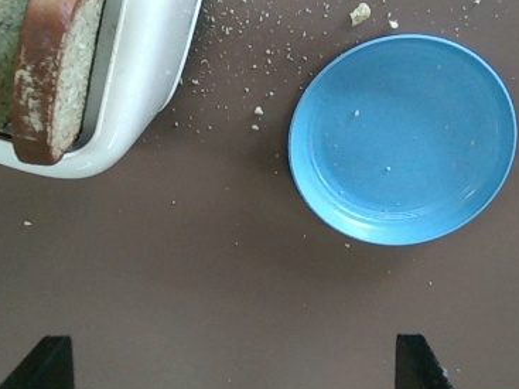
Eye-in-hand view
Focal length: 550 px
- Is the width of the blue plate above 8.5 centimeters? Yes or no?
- Yes
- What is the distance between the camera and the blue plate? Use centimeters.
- 49.3 centimeters
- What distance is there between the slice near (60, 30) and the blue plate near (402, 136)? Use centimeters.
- 33.2 centimeters
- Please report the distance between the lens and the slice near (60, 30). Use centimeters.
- 24.1 centimeters
